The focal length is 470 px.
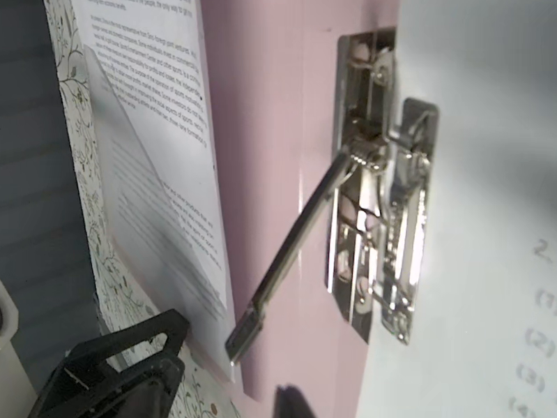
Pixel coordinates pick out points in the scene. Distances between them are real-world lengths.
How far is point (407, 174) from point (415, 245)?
18 mm

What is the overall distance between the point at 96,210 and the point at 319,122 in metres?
0.404

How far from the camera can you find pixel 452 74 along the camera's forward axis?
108 mm

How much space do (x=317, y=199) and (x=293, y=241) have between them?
1.8cm

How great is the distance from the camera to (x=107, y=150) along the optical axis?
390 mm

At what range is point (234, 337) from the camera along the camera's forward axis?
0.555 feet

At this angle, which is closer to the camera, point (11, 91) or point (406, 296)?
point (406, 296)

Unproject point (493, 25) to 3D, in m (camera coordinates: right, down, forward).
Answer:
(0.043, -0.035, 0.097)

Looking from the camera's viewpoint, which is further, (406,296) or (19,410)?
(19,410)

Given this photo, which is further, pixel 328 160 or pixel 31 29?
pixel 31 29

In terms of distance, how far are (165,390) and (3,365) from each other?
96mm

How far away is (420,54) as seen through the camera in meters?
0.113

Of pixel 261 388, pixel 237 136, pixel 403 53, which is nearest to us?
pixel 403 53

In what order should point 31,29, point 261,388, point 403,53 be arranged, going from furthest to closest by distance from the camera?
point 31,29 > point 261,388 > point 403,53

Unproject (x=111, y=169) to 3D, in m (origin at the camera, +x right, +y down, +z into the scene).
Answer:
(-0.148, -0.033, 0.397)

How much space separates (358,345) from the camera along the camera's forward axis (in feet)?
0.565

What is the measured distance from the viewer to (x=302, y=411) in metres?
0.089

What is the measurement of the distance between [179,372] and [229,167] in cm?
10.8

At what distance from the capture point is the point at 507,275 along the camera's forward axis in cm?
11.5

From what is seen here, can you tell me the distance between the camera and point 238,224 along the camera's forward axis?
0.734 ft

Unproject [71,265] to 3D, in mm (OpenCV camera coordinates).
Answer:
(-291, 72, 636)

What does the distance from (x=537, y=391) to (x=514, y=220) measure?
0.037 metres

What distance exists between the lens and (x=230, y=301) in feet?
0.835
